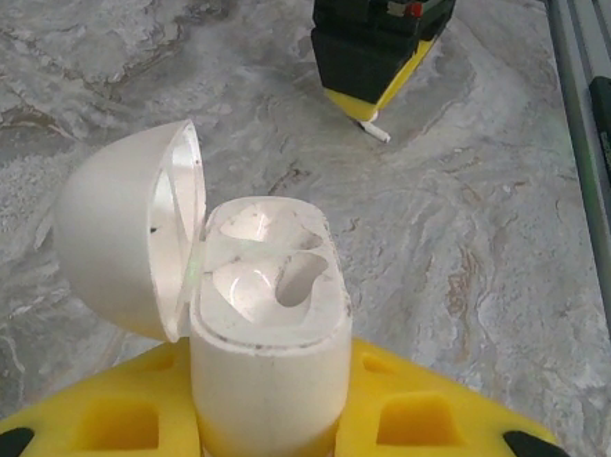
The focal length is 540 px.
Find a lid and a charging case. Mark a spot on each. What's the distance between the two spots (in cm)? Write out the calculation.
Lid: pixel (120, 228), depth ~ 5.9 cm
Charging case: pixel (266, 352), depth ~ 5.9 cm
Gap across the image ~ 2.1 cm
Depth gap = 5.9 - 5.9 = 0.0 cm
Distance = sqrt(gap across the image**2 + depth gap**2) = sqrt(2.1**2 + 0.0**2) = 2.1 cm
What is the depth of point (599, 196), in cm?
37.1
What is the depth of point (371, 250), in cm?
30.4
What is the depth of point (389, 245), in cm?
30.9
